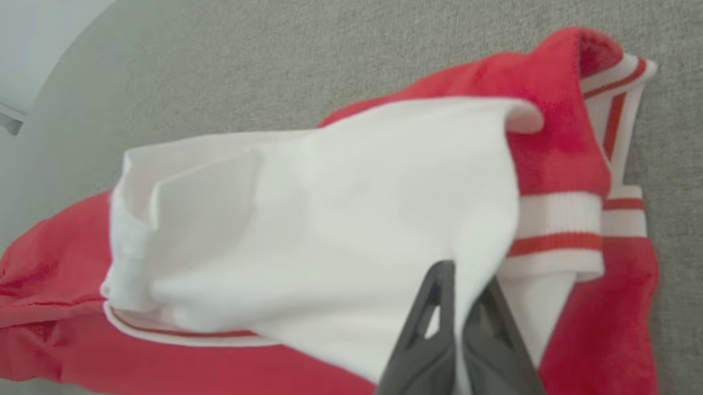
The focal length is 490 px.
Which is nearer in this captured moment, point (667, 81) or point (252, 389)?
point (667, 81)

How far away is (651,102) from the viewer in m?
0.132

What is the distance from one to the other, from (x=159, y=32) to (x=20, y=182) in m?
0.267

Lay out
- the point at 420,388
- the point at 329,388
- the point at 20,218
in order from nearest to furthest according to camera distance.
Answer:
the point at 420,388
the point at 329,388
the point at 20,218

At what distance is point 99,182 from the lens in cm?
39.4

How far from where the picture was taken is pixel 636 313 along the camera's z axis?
0.353ft

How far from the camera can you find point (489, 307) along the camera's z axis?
86 mm

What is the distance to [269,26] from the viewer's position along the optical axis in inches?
11.80

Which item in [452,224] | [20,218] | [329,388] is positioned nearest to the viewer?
[452,224]

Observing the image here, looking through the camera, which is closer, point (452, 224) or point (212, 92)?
point (452, 224)

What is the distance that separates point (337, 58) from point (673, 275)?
0.176 metres

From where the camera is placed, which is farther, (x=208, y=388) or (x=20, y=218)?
(x=20, y=218)

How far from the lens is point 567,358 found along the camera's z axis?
0.112 m

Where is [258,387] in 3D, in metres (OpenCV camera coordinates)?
(-0.037, 0.078, 0.205)

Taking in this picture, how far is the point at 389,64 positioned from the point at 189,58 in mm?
196

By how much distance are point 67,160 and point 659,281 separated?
489mm

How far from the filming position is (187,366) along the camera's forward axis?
0.237 metres

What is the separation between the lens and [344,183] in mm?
122

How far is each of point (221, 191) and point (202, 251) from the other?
0.055 ft

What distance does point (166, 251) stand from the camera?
138 mm

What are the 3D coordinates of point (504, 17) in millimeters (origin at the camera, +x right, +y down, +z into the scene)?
(56, -66, 179)

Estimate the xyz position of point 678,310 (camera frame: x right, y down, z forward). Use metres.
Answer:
(0.083, 0.029, 0.112)

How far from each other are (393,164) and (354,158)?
0.011m
